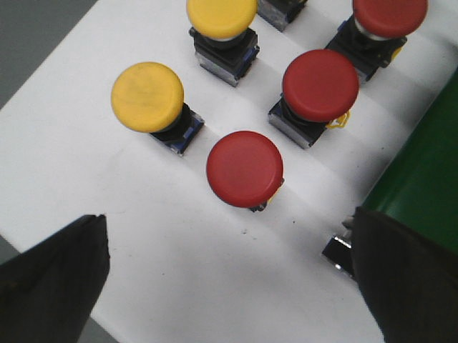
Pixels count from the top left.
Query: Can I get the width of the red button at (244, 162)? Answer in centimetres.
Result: 3.7cm
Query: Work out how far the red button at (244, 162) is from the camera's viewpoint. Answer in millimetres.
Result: 172mm
